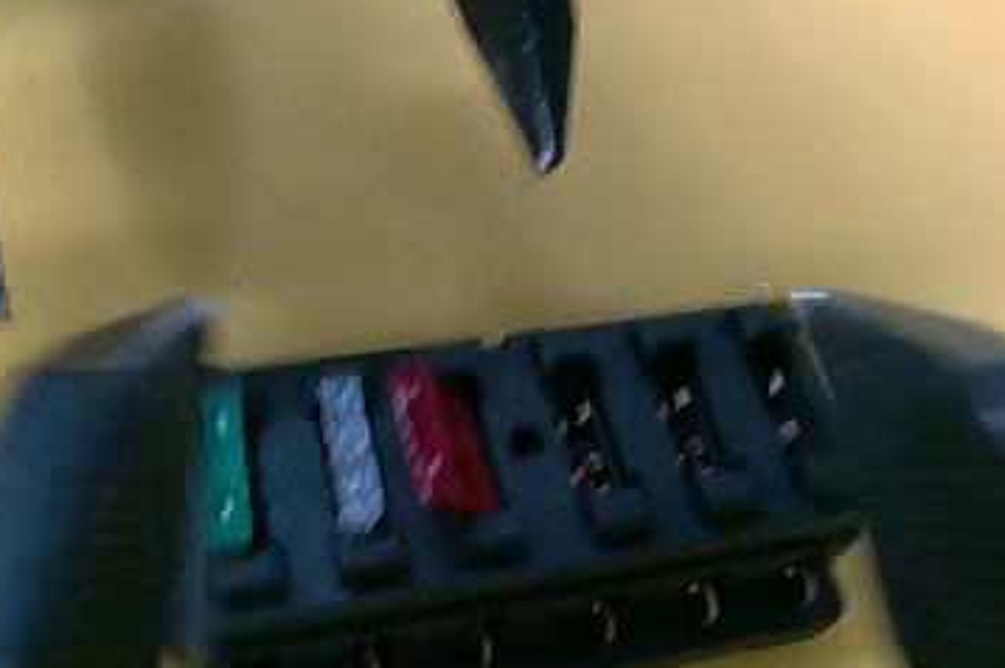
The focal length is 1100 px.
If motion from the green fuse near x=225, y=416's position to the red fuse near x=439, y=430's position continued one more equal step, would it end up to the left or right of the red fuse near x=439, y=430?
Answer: right
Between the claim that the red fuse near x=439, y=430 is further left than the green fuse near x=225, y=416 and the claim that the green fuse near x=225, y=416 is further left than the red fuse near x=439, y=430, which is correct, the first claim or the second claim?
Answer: the second claim
